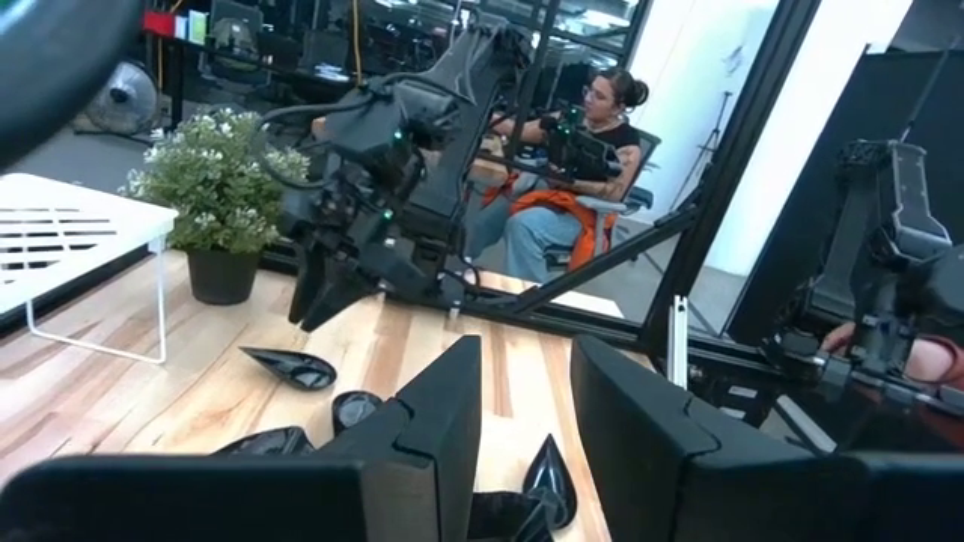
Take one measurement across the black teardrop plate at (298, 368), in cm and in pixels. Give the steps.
Actual size: about 9.9 cm
Edge pixels: (243, 351), (333, 381)
Size in the image = sqrt((333 - 243)^2 + (381 - 351)^2) = 95 px
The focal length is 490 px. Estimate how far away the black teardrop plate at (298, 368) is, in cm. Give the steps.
Distance from the camera = focal length * actual size / size in the image = 490 * 9.9 / 95 = 51.1 cm
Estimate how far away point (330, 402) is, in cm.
48.4
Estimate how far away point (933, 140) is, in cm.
193.3
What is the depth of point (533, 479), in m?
0.424
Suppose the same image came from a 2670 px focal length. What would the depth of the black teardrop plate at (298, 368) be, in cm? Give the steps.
Distance from the camera = focal length * actual size / size in the image = 2670 * 9.9 / 95 = 278.2 cm
